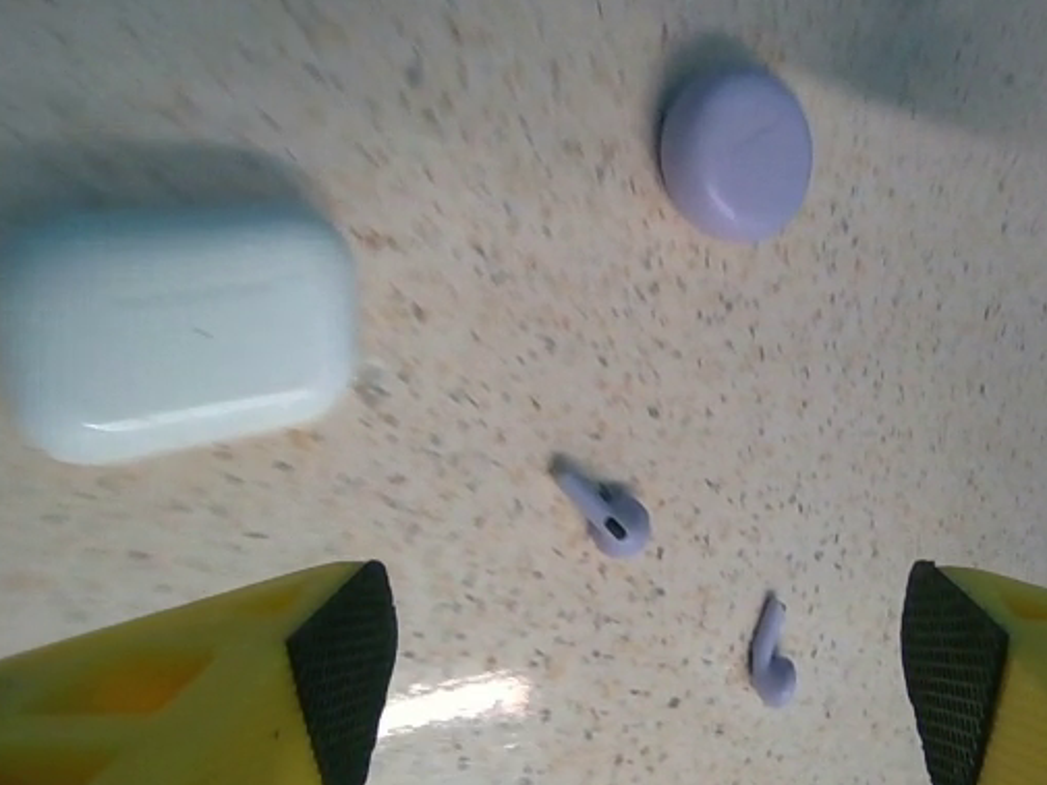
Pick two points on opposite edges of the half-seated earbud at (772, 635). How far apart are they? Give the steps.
Physical size: about 3.5 cm
Edge pixels: (772, 593), (772, 705)
Size in the image = 705 - 593 = 112 px
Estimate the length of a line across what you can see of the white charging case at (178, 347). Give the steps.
Physical size: about 4.2 cm
Edge pixels: (163, 212), (189, 445)
Size in the image = sqrt((189 - 163)^2 + (445 - 212)^2) = 234 px
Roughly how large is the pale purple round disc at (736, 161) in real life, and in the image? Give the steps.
Physical size: about 4.6 cm
Edge pixels: (736, 71), (736, 241)
Size in the image = 241 - 71 = 170 px
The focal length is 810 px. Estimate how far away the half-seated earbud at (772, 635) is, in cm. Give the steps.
Depth = focal length * physical size / size in the image = 810 * 3.5 / 112 = 25.3 cm
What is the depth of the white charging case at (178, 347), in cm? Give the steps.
Depth = focal length * physical size / size in the image = 810 * 4.2 / 234 = 14.5 cm
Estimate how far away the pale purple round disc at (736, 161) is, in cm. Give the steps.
Depth = focal length * physical size / size in the image = 810 * 4.6 / 170 = 21.9 cm
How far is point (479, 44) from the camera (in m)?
0.192
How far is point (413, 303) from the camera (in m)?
0.186
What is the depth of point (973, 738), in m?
0.075
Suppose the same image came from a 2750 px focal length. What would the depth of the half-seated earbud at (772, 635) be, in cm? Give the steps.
Depth = focal length * physical size / size in the image = 2750 * 3.5 / 112 = 85.9 cm
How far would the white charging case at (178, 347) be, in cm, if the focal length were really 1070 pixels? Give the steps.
Depth = focal length * physical size / size in the image = 1070 * 4.2 / 234 = 19.2 cm
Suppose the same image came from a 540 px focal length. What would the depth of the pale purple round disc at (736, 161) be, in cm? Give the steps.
Depth = focal length * physical size / size in the image = 540 * 4.6 / 170 = 14.6 cm
